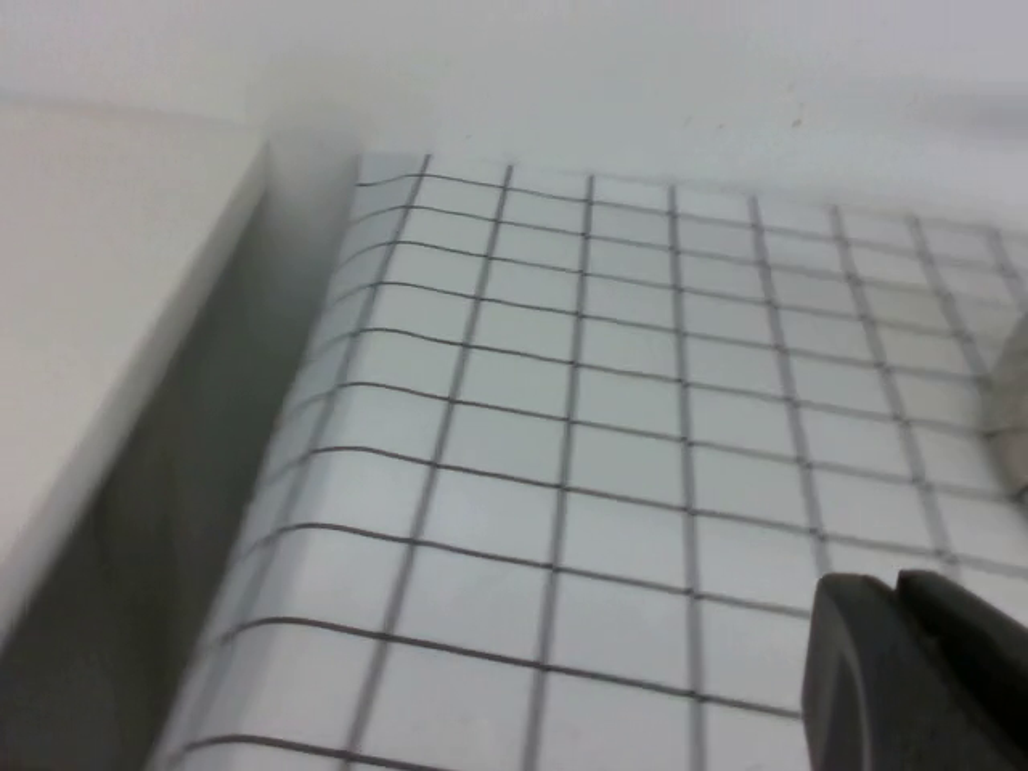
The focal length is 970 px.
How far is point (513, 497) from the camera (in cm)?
37.0
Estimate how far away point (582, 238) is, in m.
0.534
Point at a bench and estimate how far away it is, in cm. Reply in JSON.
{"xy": [612, 484], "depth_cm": 38.3}
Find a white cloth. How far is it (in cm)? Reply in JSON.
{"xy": [530, 420], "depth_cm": 40.7}
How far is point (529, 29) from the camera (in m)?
0.545
